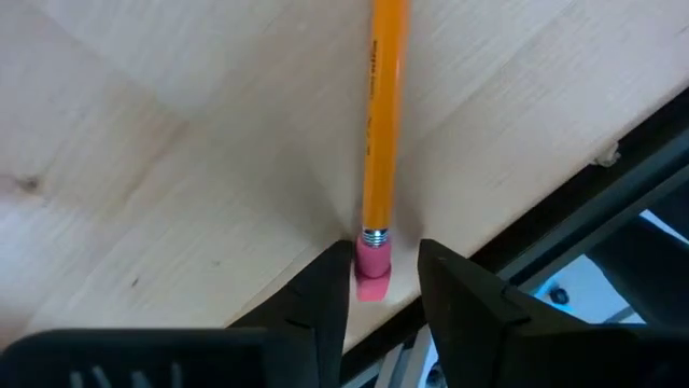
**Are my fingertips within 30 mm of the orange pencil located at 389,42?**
no

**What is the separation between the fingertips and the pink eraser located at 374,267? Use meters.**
roughly 0.007 m

